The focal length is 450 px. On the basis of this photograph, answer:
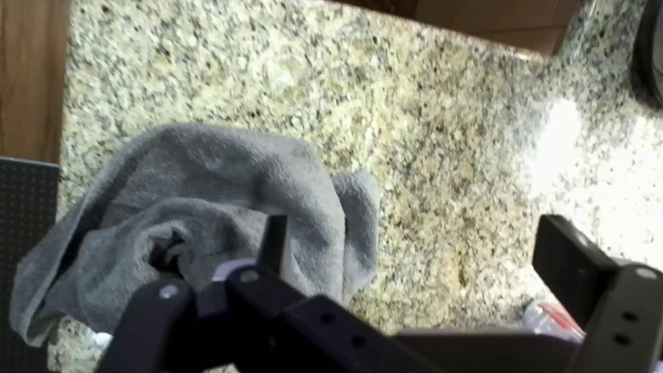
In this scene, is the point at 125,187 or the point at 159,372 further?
the point at 125,187

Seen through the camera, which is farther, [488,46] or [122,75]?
[488,46]

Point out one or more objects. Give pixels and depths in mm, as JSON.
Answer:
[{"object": "grey towel", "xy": [241, 164], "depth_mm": 484}, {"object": "speckled counter", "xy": [427, 127], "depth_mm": 554}]

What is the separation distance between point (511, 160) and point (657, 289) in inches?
19.80

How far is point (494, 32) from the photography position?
79.7cm

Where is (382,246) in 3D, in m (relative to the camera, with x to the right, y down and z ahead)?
(0.066, 0.078, 0.587)

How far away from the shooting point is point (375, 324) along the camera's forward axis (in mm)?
618

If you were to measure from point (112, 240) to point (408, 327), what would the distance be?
0.395 m

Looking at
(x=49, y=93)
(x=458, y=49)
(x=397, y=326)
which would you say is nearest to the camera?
(x=458, y=49)

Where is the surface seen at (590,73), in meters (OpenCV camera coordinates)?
(0.324, -0.141, 0.570)

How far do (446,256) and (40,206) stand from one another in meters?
1.216

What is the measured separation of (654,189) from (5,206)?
1530 mm

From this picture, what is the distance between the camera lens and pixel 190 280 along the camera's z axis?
469 mm

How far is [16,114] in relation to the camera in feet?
4.113

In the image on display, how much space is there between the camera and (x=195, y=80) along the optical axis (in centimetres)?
49.5

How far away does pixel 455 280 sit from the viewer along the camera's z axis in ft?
2.037

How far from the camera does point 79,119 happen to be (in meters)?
0.486

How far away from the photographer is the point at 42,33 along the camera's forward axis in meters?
1.213
